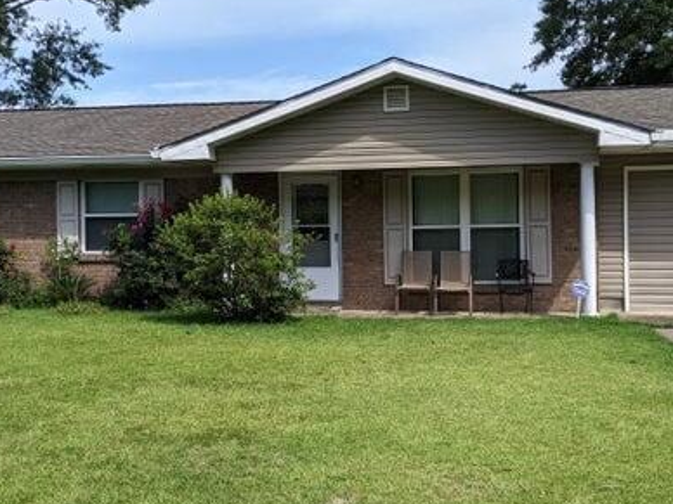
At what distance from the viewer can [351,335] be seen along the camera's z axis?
34.7 ft

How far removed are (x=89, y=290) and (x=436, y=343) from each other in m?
7.13

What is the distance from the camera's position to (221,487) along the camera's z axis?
480 centimetres

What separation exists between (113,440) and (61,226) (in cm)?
982

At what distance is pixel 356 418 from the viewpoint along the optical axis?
6.28m

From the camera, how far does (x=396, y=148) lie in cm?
1265

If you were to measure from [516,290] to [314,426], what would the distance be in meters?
7.50

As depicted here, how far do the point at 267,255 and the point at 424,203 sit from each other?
10.1 feet

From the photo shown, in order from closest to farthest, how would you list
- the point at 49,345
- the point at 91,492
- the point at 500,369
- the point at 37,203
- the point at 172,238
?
1. the point at 91,492
2. the point at 500,369
3. the point at 49,345
4. the point at 172,238
5. the point at 37,203

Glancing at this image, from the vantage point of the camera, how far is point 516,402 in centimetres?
671

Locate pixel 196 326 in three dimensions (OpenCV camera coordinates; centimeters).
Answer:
(-181, 97, 1147)

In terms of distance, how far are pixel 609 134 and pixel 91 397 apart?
7.75 metres

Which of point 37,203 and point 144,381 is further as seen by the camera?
point 37,203

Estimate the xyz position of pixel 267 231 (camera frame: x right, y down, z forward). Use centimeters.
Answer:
(-94, -29, 1203)

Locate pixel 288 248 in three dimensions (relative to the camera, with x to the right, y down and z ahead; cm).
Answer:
(-66, -5, 1209)

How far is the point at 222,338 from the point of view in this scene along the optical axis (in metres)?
10.3

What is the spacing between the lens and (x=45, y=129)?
16590 millimetres

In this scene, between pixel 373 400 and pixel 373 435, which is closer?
pixel 373 435

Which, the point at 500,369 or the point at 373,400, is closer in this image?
the point at 373,400

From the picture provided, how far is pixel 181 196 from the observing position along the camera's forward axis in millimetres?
14509

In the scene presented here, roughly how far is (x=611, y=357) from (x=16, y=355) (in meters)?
6.04

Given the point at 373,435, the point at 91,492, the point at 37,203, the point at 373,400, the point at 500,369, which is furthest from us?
the point at 37,203

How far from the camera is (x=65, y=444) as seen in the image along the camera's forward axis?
569 cm
